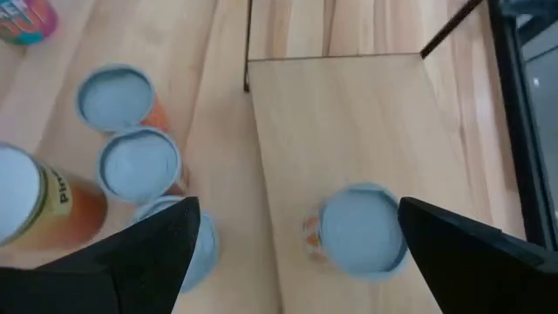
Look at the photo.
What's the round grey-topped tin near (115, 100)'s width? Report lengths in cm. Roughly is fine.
6 cm
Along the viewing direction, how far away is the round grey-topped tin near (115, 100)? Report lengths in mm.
247 mm
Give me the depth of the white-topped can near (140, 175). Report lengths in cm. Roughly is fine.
23 cm
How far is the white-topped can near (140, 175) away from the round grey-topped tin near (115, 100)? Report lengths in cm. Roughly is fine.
7 cm
